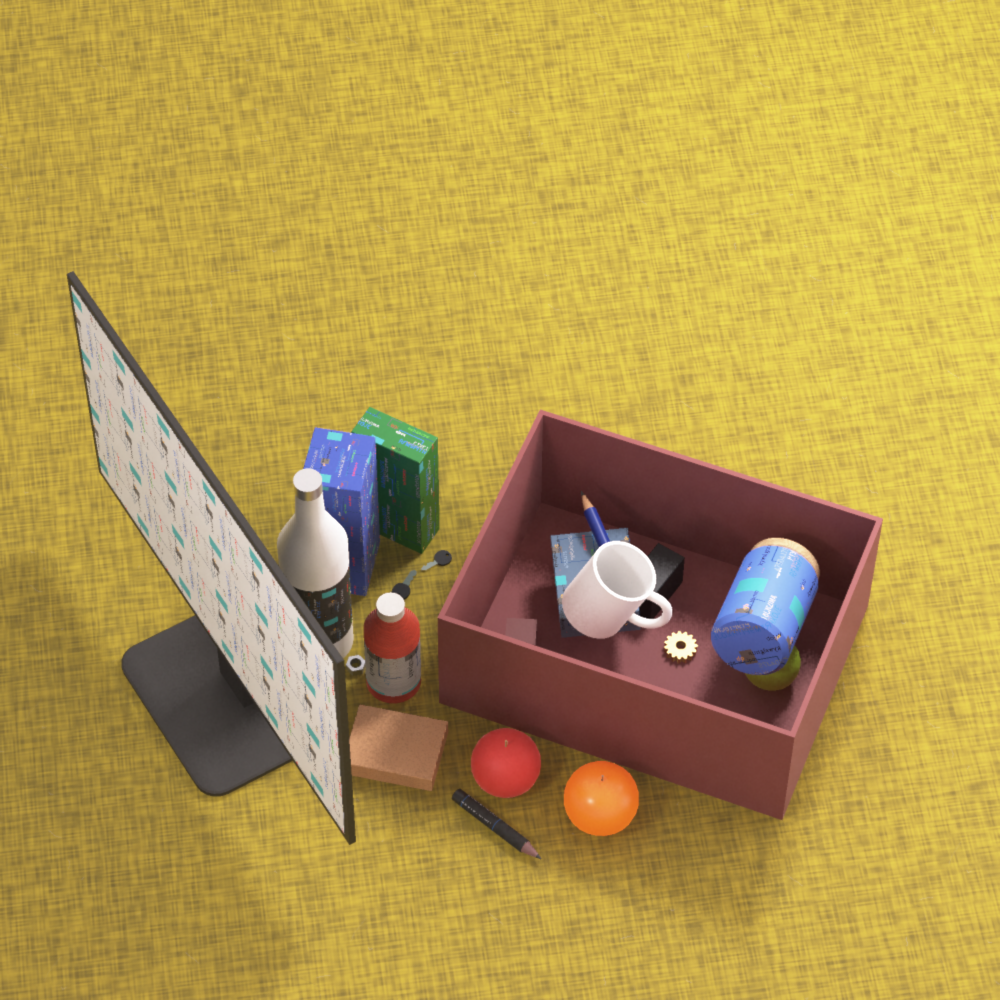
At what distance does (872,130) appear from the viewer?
407.0cm

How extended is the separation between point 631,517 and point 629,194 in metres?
0.514

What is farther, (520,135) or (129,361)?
(520,135)

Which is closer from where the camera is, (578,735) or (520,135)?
(578,735)

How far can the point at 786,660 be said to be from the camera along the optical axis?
11.388 ft

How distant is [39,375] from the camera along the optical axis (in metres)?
3.837

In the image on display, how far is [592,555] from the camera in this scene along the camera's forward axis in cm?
359.1

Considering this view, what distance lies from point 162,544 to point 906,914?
89.1cm

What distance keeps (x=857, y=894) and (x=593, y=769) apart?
1.017 ft

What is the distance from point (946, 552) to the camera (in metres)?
3.692

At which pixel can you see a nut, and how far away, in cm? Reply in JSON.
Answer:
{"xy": [355, 660], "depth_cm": 359.7}

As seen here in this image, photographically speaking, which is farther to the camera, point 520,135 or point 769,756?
point 520,135

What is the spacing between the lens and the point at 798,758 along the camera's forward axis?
3.448 meters

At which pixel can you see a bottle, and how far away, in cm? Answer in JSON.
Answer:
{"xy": [318, 560], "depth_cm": 344.1}

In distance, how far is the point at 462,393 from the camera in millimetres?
3824

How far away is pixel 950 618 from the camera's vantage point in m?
3.640

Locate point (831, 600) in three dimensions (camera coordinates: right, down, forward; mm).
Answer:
(374, 113, 3650)

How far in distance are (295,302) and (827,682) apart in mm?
850

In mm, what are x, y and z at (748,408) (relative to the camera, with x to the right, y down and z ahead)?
(293, -108, 3812)
